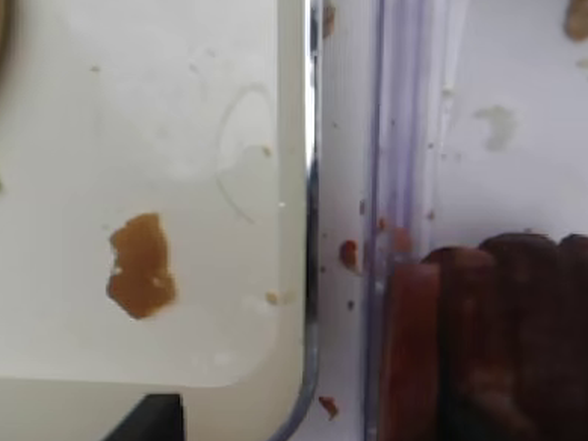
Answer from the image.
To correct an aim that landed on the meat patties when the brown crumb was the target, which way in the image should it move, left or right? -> Left.
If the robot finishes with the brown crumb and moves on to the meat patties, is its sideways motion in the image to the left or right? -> Right.
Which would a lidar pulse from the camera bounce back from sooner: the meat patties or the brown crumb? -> The meat patties.
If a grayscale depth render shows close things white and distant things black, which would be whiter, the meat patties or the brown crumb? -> The meat patties.
